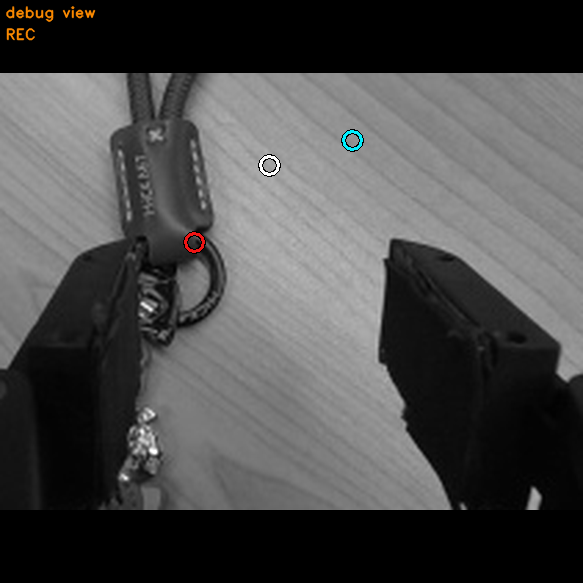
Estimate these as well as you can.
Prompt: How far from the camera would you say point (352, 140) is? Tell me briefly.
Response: From the lens, point (352, 140) is about 0.180 m away.

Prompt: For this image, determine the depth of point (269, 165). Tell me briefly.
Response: Point (269, 165) sits 0.177 m from the camera.

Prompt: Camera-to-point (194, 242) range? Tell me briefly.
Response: The estimated depth of point (194, 242) from the camera is 0.161 m.

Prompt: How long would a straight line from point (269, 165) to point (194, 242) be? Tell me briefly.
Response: The direct distance between point (269, 165) and point (194, 242) works out to 0.035 m.

